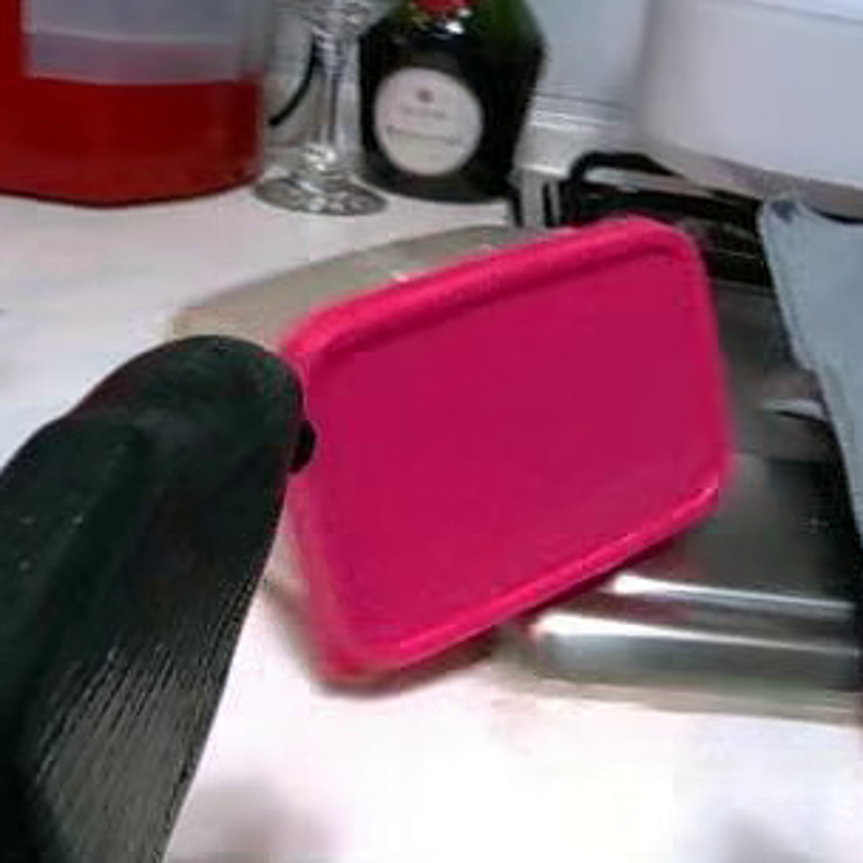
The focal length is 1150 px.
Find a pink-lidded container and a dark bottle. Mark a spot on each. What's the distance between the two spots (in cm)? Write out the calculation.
Pink-lidded container: at (515, 407), depth ≈ 20.7 cm
Dark bottle: at (452, 63), depth ≈ 58.2 cm
Difference in the image plane ≈ 14.7 cm
Depth difference = 58.2 - 20.7 = 37.5 cm
Total distance = √(difference in the image plane² + depth difference²) = √(14.7² + 37.5²) = 40.3 cm
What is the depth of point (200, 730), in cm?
8.3
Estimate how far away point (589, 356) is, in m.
0.22
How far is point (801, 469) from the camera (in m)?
0.28
